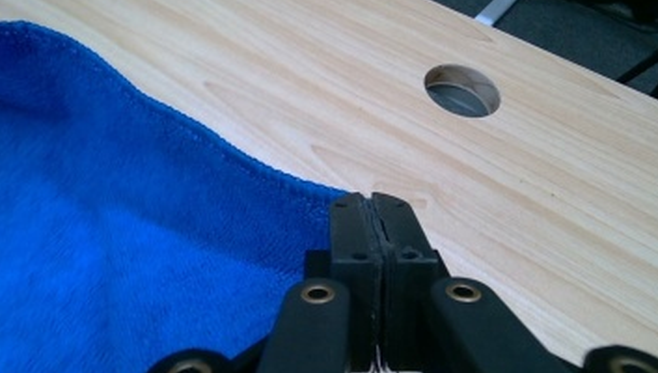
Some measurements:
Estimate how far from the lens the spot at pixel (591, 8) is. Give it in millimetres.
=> 1740
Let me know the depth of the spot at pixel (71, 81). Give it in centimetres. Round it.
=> 19
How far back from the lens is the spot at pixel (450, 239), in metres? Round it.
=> 0.19
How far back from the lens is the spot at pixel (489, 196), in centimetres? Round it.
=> 21
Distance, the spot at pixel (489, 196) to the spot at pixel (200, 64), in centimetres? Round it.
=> 18
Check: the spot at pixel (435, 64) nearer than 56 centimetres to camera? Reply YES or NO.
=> YES.
